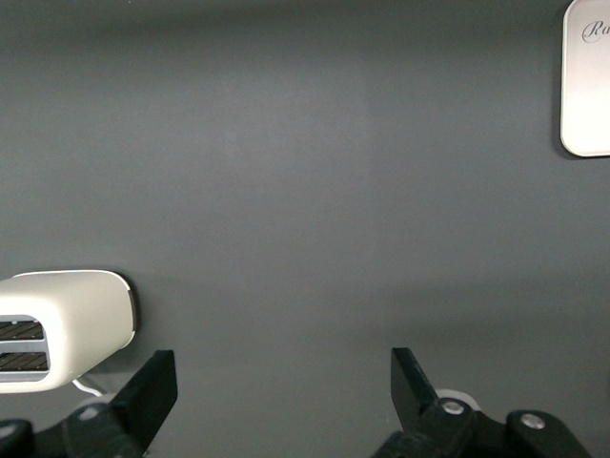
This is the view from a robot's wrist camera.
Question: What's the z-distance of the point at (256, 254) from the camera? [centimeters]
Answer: 58.7 centimeters

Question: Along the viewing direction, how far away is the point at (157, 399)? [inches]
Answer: 5.3 inches

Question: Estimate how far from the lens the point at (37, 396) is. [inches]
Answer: 25.6 inches

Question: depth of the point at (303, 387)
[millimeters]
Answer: 605 millimeters

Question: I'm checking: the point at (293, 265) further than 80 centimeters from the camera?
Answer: no

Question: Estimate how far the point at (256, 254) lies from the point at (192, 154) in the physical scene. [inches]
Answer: 7.4 inches

